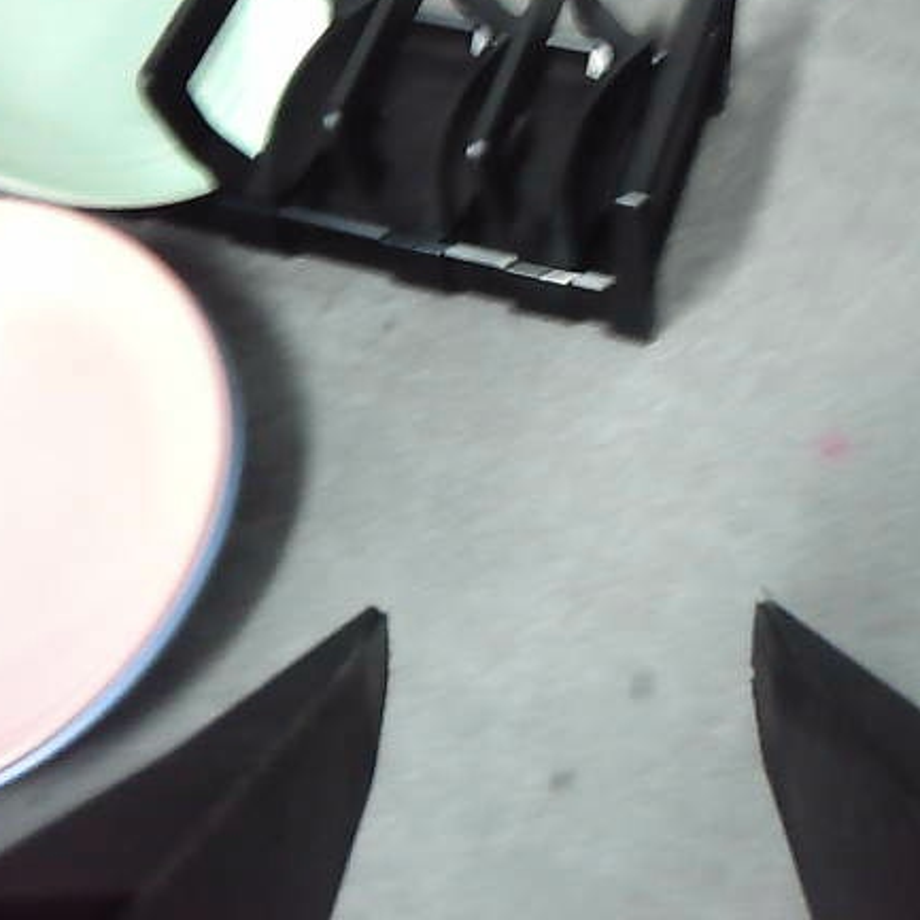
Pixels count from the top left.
Fingertips: closer than 400 mm to the pink plate seen at [18, 474]? Reply YES or NO.
Answer:
YES.
